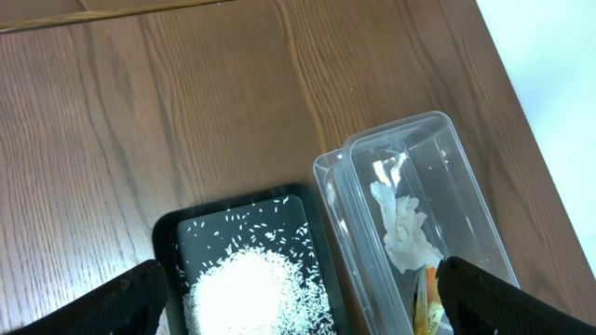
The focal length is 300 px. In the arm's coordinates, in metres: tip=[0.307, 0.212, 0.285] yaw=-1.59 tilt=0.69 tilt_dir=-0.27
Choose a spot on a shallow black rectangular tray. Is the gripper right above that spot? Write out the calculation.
Shallow black rectangular tray: pixel (169, 236)
Where the gripper would land: (250, 241)
Error right in the image ≈ -0.097 m
Error up in the image ≈ 0.004 m
Image right, in the arm's axes = (cos(yaw), sin(yaw)) = (cos(-1.59), sin(-1.59)) = (-0.019, -1.000)
Image up, in the arm's axes = (-sin(yaw), cos(yaw)) = (1.000, -0.019)
Move = error right · image right + error up · image up = -0.097 · (-0.019, -1.000) + 0.004 · (1.000, -0.019) = (0.006, 0.097) m
Goal = tip + move = (0.307, 0.212) + (0.006, 0.097) = (0.313, 0.309) m
Distance to move = √(0.006² + 0.097²) = 0.097 m
Lined up (within 0.02 m)? 0.097 ≥ 0.02, so no
